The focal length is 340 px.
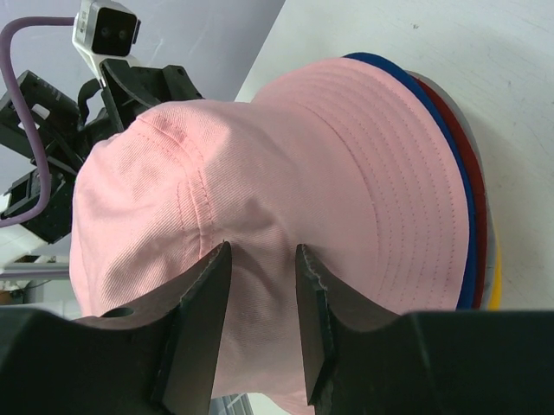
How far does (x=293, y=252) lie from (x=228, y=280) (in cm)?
3.2

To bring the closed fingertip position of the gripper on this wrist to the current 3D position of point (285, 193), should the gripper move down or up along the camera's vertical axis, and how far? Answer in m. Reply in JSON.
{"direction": "up", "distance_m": 0.025}

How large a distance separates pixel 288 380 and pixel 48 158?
31.4 cm

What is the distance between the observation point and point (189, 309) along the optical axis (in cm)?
7.9

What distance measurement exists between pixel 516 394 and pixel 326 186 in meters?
0.140

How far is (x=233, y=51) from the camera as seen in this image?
606 mm

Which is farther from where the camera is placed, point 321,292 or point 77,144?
point 77,144

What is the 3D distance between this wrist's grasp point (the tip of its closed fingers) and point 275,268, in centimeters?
1.0

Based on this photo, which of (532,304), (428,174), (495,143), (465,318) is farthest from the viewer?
(495,143)

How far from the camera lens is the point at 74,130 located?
331 mm

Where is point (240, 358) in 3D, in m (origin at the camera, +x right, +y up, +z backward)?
(-0.017, -0.066, -0.152)

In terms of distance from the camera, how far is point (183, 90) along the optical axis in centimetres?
33.3

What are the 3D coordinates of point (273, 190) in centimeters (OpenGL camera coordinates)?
(-0.2, 1.0, -14.8)

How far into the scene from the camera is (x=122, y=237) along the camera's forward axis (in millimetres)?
143

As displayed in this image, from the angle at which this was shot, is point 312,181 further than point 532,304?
No

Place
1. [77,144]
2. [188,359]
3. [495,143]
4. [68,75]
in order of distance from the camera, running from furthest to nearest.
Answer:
[68,75]
[77,144]
[495,143]
[188,359]

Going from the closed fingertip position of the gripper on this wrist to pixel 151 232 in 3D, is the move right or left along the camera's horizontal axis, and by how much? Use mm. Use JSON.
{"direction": "left", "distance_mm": 45}

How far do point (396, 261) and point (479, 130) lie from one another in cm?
17.8

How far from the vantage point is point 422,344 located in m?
0.034

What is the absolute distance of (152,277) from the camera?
14.2 cm

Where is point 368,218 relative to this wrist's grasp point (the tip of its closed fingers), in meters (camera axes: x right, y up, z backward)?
(0.054, 0.014, -0.028)

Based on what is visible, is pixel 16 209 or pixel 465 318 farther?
pixel 16 209

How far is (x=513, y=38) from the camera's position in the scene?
10.70 inches

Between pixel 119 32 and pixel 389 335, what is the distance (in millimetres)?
361

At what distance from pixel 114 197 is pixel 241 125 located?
67mm

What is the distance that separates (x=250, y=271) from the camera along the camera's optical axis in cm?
14.9

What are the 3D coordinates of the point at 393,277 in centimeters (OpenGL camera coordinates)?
(6.3, -3.5, -18.2)
